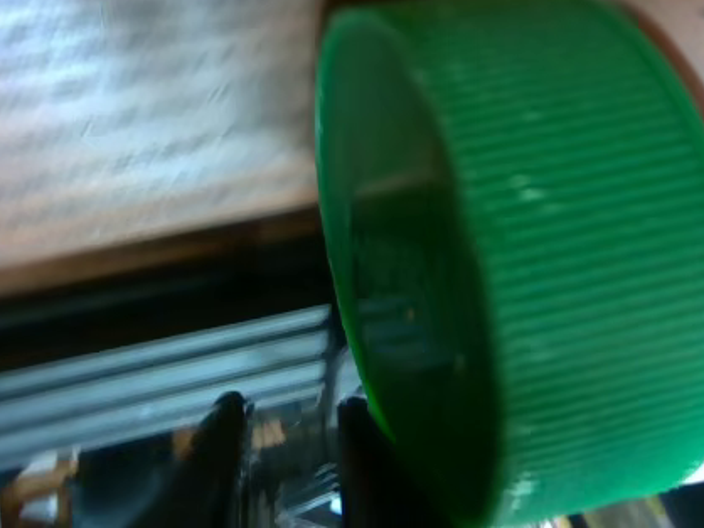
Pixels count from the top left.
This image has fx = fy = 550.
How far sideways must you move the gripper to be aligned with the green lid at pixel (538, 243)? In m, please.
right 0.023
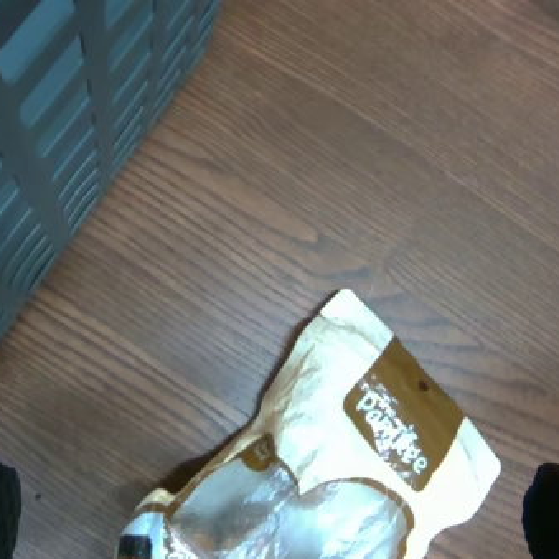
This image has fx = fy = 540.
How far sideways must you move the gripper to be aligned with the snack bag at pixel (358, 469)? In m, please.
right 0.050
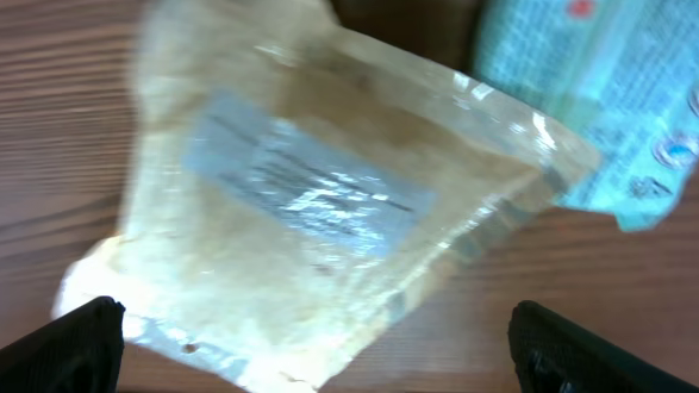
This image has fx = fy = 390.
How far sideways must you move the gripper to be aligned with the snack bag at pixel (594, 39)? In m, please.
right 0.086
